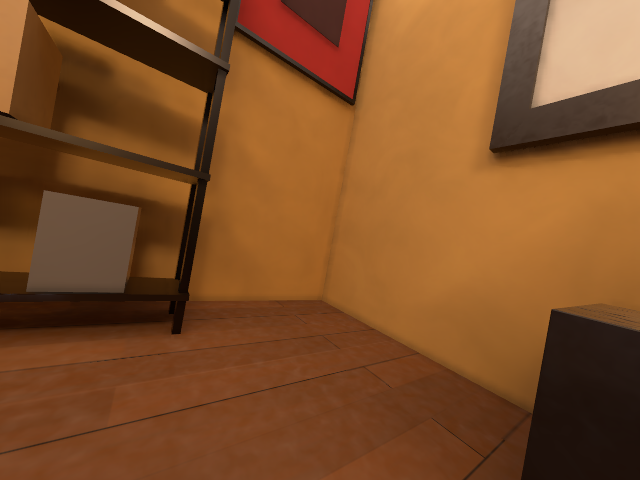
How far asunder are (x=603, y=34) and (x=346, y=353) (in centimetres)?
143.4

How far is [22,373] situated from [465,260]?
58.22 inches

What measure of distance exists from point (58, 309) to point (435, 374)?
1543mm

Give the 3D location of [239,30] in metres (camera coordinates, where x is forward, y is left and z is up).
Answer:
(1.276, 0.435, 1.131)

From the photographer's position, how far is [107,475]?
40.3cm

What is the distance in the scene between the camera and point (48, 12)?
77.7 cm

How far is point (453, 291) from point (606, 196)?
57.4 centimetres

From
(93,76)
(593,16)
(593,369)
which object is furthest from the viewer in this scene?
(93,76)

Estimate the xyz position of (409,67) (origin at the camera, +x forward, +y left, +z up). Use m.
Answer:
(1.455, -0.551, 1.062)

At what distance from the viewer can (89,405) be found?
0.533m

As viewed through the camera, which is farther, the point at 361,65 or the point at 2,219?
the point at 361,65

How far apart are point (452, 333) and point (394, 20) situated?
200.4cm

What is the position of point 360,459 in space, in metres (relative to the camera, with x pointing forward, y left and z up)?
(0.518, -0.089, -0.481)

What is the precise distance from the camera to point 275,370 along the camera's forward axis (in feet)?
2.605

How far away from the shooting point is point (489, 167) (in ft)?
3.348

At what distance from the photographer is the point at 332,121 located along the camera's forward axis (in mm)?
1718

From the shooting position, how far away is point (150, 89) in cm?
111.4

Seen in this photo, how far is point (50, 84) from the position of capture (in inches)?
31.20

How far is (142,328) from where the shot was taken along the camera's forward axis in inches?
36.02

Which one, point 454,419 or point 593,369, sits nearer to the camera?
point 593,369

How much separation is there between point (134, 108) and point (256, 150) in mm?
584

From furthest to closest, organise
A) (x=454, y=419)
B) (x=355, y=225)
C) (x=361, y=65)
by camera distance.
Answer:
(x=361, y=65), (x=355, y=225), (x=454, y=419)

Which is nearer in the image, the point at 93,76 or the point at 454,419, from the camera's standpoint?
the point at 454,419
